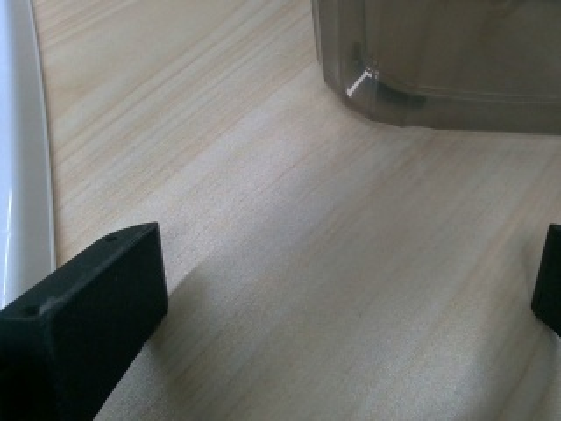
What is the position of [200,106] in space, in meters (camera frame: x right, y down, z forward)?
(-0.027, -0.036, 0.133)

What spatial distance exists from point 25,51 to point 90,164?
53mm

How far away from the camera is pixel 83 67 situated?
14.5 cm

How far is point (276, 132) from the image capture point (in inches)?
4.96

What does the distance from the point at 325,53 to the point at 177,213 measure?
0.079 metres

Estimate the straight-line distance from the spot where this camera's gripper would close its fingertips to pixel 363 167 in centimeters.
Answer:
2.3

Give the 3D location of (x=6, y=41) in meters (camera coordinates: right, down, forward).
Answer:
(-0.093, -0.057, 0.138)

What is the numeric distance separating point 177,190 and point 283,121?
0.133 feet

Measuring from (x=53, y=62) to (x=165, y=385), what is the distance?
0.402 ft

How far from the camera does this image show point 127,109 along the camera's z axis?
5.29 inches

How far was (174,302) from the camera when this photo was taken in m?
0.104

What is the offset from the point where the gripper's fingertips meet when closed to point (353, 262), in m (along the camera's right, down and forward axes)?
(0.000, 0.007, -0.007)

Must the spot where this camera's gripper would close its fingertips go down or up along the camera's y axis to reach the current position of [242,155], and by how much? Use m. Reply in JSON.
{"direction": "up", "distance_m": 0.025}

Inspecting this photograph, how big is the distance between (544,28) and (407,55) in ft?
0.190

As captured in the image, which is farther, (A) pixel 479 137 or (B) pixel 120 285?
(A) pixel 479 137

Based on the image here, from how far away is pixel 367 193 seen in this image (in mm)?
114

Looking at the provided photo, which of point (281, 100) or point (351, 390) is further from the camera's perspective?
point (281, 100)

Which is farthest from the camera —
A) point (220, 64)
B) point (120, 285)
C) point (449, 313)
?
point (220, 64)

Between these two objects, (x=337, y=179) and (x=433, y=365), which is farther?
(x=337, y=179)

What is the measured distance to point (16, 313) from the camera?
0.058 meters

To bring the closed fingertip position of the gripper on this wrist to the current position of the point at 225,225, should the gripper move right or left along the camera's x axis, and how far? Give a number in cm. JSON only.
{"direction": "left", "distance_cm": 3.6}

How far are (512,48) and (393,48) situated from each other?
0.150ft

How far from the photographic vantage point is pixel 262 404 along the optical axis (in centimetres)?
9.2

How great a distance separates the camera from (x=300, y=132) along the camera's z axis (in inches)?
4.93

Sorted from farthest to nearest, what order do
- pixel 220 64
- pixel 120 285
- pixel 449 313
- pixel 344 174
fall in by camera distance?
pixel 220 64
pixel 344 174
pixel 449 313
pixel 120 285

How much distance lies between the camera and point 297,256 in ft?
0.351

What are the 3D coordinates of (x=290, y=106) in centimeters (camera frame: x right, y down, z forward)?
(0.4, -3.6, 13.1)
